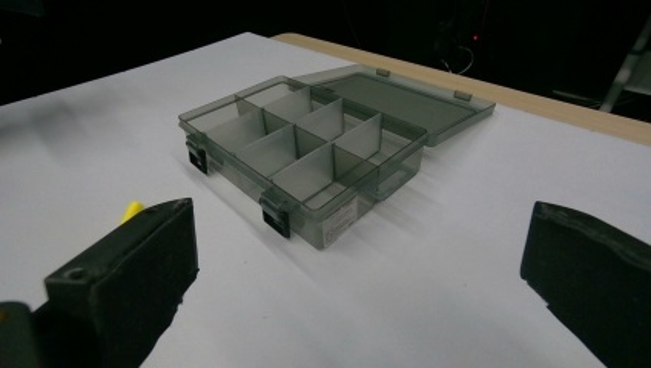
Along the camera's viewing axis, the spot at (244, 310) is 8 inches out.
Between the spot at (33, 215) and the spot at (353, 273), the lens is nearest to the spot at (353, 273).
The distance between the lens and the spot at (401, 37) is 50 inches.
Of the pair the spot at (142, 290) and the spot at (247, 89), the one farther out is the spot at (247, 89).
The spot at (175, 82) sits 20 inches from the camera.
The estimated distance from the spot at (247, 89) to the spot at (142, 290) is 13 inches.
